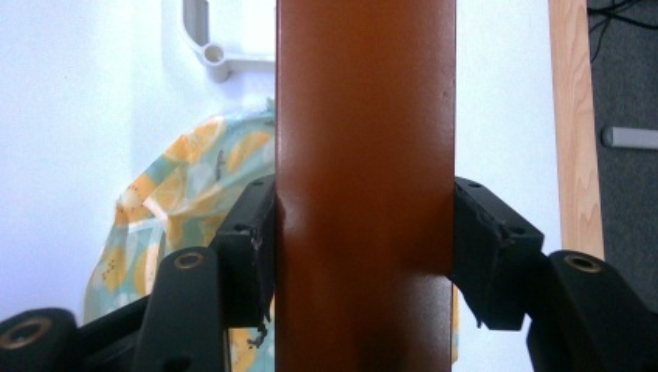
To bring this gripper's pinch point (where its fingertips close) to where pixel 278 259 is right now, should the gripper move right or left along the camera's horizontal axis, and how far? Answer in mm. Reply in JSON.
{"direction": "left", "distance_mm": 22}

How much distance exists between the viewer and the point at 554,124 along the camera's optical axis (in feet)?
1.138

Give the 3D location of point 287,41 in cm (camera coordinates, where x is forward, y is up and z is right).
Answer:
(8.8, 3.8, -1.0)

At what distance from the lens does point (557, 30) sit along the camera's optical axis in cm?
37.5

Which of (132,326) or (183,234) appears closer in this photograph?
(132,326)

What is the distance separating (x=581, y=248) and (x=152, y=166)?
0.441 meters

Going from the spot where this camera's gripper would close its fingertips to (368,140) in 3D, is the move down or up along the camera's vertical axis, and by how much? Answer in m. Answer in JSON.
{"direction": "up", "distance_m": 0.020}

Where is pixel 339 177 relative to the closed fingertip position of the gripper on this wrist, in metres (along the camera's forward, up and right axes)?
(-0.024, 0.011, -0.006)

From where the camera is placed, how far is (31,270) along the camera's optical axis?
0.234 meters

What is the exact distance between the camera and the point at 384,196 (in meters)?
0.089

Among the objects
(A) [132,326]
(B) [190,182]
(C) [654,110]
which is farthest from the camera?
(C) [654,110]

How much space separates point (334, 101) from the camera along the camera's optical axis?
0.289ft

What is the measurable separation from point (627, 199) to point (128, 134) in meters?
1.536

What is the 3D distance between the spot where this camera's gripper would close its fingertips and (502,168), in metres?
0.273

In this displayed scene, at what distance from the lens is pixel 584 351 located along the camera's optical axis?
2.01 inches

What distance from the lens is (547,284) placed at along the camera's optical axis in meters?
0.067

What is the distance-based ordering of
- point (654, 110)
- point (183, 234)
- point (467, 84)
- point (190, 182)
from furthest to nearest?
point (654, 110) > point (467, 84) > point (190, 182) > point (183, 234)

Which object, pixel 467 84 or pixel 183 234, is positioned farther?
pixel 467 84

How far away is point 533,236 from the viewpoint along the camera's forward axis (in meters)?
0.069

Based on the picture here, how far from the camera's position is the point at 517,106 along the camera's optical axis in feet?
1.105

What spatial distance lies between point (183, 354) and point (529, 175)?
36.9 centimetres

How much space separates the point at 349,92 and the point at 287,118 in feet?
0.058

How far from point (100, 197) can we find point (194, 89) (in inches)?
4.23

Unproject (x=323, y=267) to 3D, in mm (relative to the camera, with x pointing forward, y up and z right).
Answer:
(89, -21, -1)

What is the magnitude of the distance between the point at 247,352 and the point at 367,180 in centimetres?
23.2

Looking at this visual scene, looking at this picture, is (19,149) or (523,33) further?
(523,33)

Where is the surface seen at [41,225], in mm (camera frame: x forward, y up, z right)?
(237, -28, -203)
